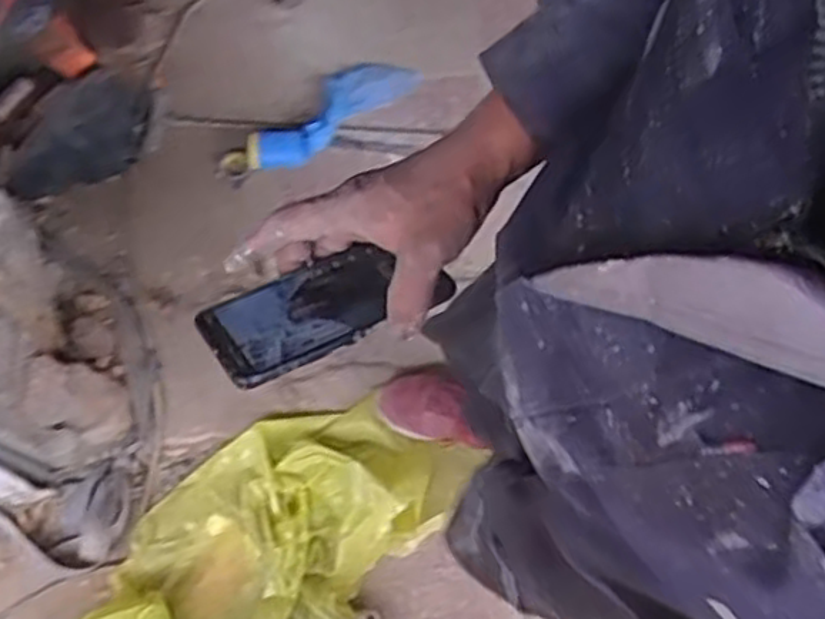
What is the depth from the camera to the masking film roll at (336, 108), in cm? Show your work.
Opposite edges: (250, 168), (400, 67)
True span across the view: about 33.7 cm
Span in the image = sqrt((400 - 250)^2 + (168 - 67)^2) = 181 px
Focal length: about 900 px
Depth = focal length * true span / span in the image = 900 * 33.7 / 181 = 167.6 cm
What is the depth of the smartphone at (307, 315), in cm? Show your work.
Opposite edges: (207, 345), (394, 263)
True span across the view: about 13.3 cm
Span in the image = sqrt((394 - 207)^2 + (345 - 263)^2) = 204 px
Depth = focal length * true span / span in the image = 900 * 13.3 / 204 = 58.7 cm
